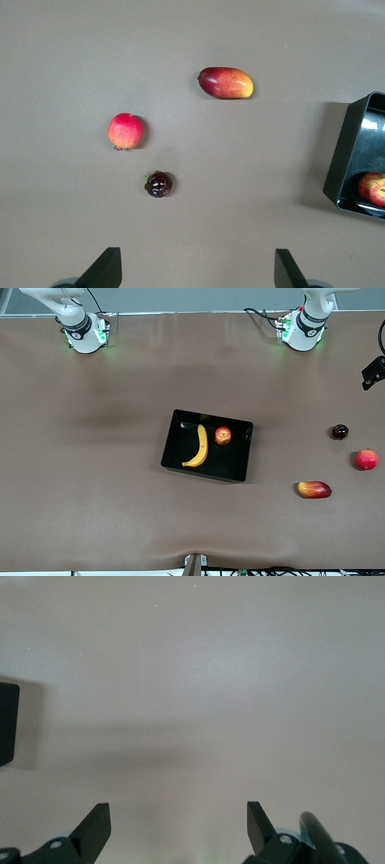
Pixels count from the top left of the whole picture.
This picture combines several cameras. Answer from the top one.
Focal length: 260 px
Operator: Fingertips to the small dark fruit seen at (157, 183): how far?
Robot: 445 millimetres
